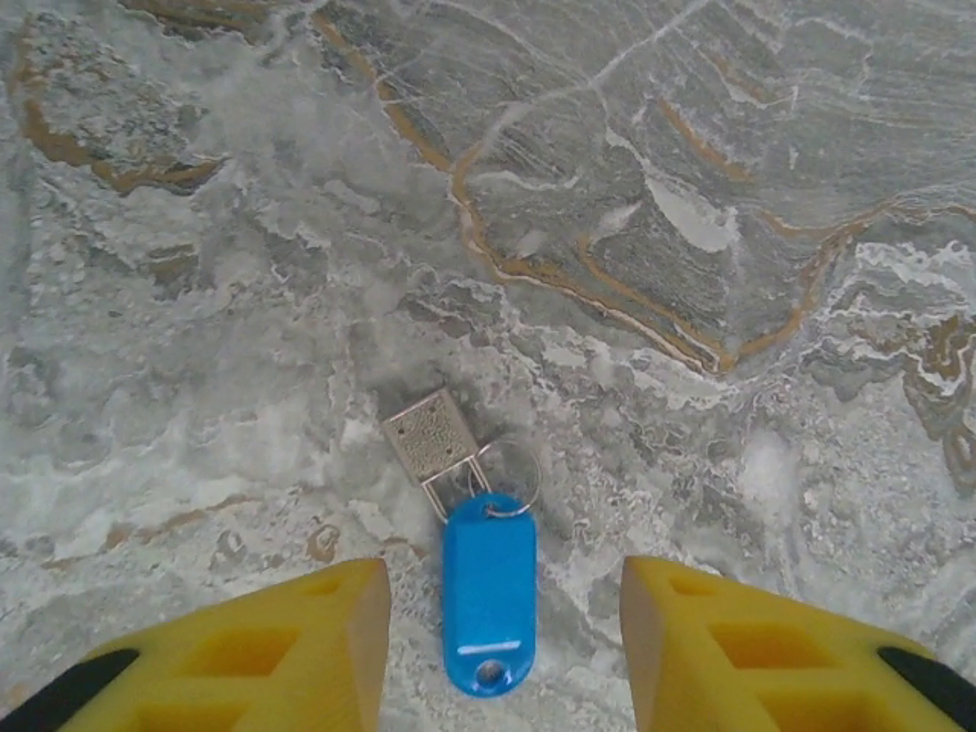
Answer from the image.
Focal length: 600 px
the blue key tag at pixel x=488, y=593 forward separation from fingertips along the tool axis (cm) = 3.3
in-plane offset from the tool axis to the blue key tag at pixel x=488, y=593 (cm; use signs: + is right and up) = -0.3, -3.5
